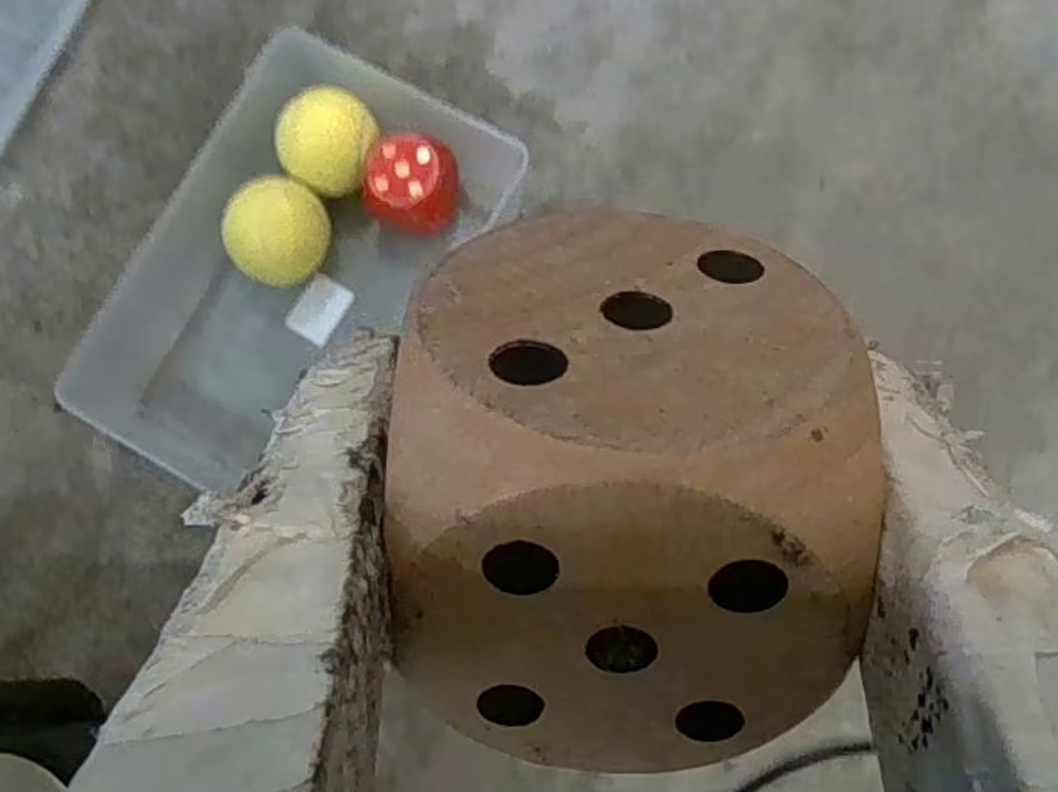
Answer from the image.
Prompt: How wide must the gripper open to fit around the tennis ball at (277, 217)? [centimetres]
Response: 6.6 centimetres

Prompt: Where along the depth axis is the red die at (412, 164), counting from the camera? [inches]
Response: 23.7 inches

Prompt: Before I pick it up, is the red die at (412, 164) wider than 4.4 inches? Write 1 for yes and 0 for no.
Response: 0

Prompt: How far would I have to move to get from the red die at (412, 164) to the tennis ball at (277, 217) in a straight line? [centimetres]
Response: 8.9 centimetres

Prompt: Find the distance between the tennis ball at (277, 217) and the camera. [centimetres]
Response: 59.7 centimetres

